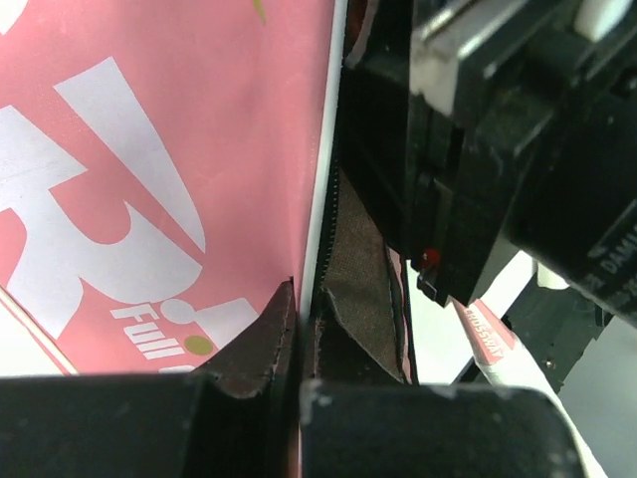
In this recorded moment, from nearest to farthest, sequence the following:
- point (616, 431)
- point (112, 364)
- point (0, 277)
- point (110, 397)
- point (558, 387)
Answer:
1. point (110, 397)
2. point (0, 277)
3. point (112, 364)
4. point (558, 387)
5. point (616, 431)

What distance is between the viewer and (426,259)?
0.373ft

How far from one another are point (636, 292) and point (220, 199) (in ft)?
0.521

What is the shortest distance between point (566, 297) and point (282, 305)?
41.4 centimetres

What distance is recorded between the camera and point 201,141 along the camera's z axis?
0.184 meters

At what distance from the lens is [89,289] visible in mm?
196

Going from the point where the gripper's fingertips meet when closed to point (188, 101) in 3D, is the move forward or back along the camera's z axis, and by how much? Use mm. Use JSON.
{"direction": "forward", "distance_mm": 26}

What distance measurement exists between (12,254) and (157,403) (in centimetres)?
18.8

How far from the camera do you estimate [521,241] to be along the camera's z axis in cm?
8.7

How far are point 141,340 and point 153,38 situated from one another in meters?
0.135

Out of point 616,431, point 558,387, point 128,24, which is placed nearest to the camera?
point 128,24

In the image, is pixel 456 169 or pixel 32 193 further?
pixel 32 193

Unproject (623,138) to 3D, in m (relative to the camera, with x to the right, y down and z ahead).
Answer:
(0.046, -0.015, 0.064)

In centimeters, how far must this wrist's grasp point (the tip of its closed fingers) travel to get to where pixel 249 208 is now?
6.2

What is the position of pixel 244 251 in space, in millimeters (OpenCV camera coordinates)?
(-35, 6, 202)

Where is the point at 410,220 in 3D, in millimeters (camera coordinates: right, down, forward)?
(23, -5, 108)

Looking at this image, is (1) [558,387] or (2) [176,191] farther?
(1) [558,387]

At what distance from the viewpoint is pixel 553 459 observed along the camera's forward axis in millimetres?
30

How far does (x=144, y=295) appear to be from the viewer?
8.08 inches

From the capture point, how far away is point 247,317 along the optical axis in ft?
0.702

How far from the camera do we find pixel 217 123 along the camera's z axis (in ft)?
0.591

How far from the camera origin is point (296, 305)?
4.69 inches

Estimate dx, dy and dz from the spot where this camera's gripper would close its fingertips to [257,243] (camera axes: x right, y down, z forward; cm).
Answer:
(-2.4, -1.7, 5.1)

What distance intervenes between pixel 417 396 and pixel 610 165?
0.056 metres

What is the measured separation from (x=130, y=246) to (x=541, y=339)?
0.402 metres

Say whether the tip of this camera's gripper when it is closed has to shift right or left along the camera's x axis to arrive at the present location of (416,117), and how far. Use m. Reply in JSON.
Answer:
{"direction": "right", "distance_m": 0.021}

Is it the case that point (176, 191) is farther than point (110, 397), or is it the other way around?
point (176, 191)
